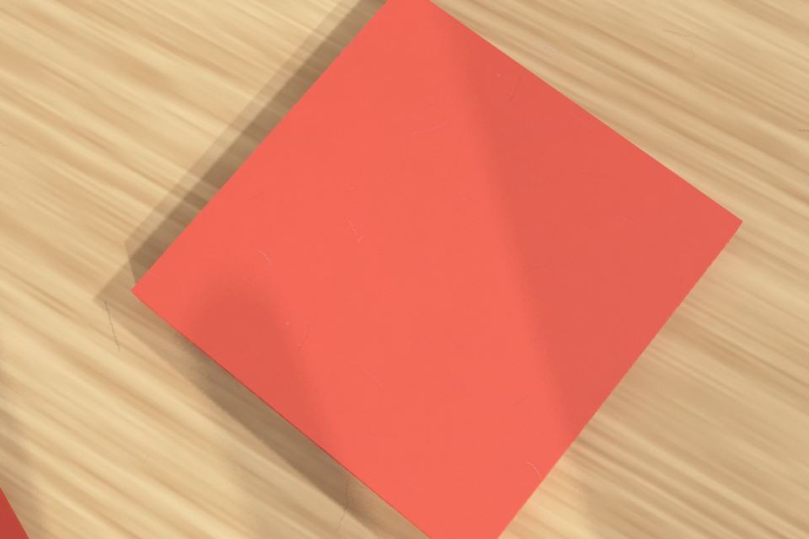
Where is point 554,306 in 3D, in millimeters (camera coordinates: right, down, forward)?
(35, 9, 298)

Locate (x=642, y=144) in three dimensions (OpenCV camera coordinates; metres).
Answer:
(0.059, -0.031, 0.318)

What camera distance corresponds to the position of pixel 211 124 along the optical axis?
0.325m

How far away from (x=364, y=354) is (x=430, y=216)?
0.037 meters

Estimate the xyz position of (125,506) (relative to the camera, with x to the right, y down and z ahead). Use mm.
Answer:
(-65, 56, 299)

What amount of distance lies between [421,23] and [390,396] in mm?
95

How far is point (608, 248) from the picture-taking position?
11.85 inches

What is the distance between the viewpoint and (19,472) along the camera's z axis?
0.303 metres

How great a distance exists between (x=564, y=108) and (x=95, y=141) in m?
0.119

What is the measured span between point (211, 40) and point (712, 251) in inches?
5.44

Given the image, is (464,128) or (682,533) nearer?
(682,533)

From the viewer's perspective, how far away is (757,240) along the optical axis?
0.310m

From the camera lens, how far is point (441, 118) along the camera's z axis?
31.2cm

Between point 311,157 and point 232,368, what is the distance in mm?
55

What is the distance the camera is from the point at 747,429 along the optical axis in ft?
0.974

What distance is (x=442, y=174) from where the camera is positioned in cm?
30.8

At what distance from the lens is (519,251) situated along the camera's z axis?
30.2 cm

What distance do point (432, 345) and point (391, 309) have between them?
0.51 inches

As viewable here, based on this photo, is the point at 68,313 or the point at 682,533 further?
the point at 68,313

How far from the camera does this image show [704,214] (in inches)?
11.90
